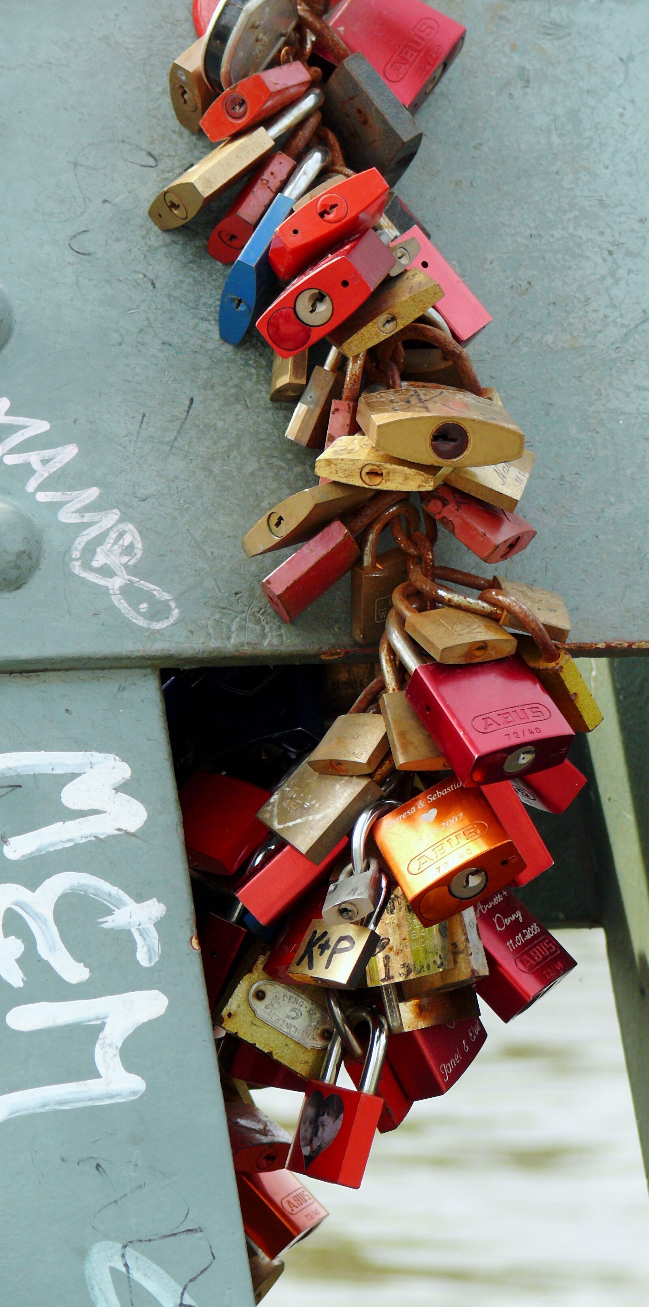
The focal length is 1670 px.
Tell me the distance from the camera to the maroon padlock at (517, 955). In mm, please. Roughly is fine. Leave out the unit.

546

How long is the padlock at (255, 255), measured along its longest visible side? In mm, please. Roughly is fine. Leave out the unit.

69

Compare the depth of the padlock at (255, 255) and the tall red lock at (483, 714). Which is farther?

padlock

